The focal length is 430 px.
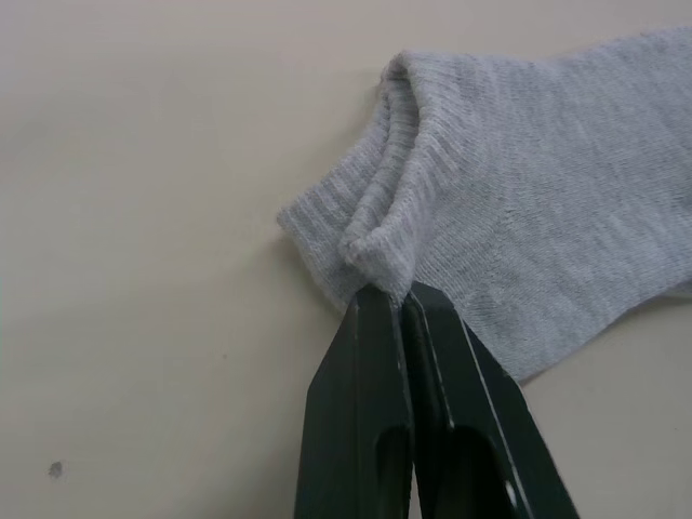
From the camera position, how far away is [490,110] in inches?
4.35

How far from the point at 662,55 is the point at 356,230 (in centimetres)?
12.1

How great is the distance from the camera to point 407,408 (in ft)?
0.193

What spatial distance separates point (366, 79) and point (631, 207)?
0.272ft

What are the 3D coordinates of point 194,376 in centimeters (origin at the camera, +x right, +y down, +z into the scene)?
(-3.4, 2.6, 9.4)

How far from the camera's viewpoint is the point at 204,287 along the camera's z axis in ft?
0.332

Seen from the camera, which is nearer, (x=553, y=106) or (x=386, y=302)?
(x=386, y=302)

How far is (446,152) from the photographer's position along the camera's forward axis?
100 millimetres

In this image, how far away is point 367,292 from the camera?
0.270ft

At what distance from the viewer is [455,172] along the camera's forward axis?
10.1 centimetres

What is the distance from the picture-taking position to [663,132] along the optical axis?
0.126m

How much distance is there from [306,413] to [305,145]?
0.072 metres

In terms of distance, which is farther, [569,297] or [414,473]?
[569,297]

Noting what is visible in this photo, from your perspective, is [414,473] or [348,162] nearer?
[414,473]

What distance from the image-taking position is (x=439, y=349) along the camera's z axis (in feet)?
0.218

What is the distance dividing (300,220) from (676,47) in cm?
13.5

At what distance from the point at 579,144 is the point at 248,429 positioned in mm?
114

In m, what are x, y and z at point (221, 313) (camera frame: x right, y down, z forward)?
(-0.029, 0.013, 0.099)

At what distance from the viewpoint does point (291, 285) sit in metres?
0.102

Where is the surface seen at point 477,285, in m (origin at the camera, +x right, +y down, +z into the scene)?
(0.031, 0.007, 0.101)

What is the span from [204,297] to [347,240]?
0.037m
